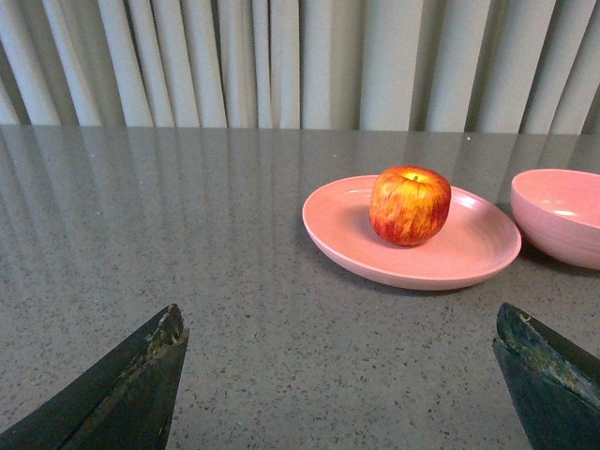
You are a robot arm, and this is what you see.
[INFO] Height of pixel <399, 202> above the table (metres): 0.054
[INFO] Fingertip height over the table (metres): 0.116
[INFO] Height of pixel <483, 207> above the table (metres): 0.024
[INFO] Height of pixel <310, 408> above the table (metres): 0.000
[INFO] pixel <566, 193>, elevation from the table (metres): 0.032
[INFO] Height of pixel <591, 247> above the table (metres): 0.035
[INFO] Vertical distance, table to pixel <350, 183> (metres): 0.025
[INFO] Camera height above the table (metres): 0.184
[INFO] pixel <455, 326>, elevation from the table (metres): 0.000
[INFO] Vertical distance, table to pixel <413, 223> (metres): 0.036
